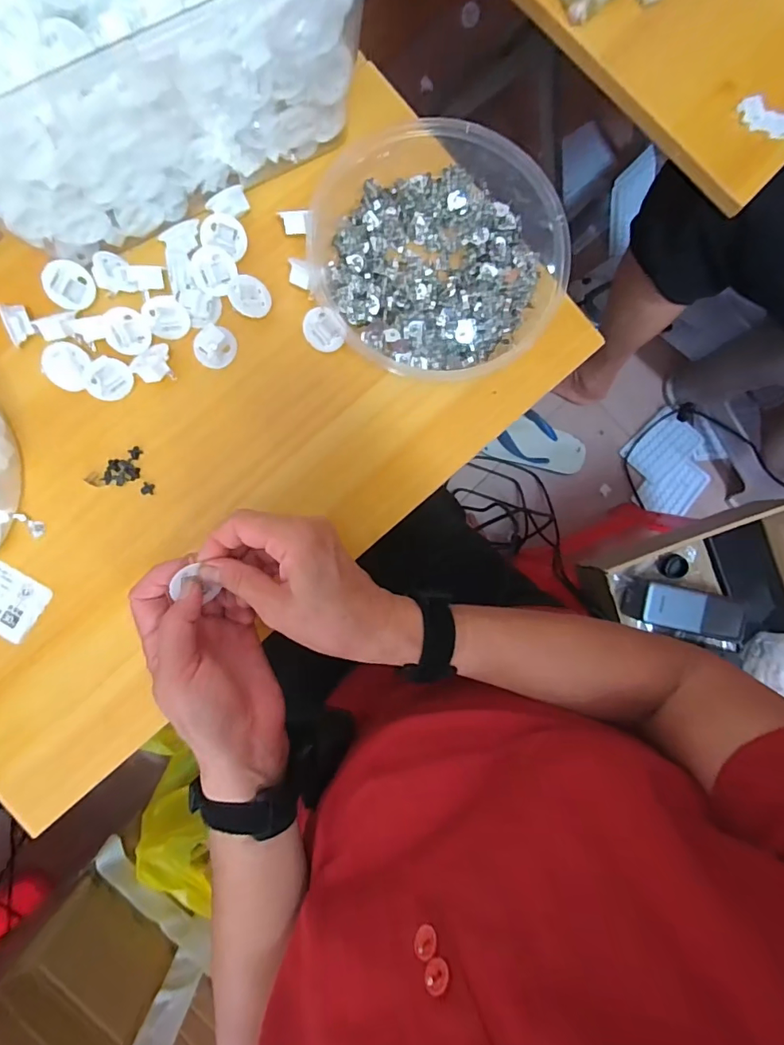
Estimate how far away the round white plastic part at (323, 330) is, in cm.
36.6
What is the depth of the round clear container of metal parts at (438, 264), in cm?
36.2
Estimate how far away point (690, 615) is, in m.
0.58
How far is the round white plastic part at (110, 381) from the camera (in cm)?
36.5
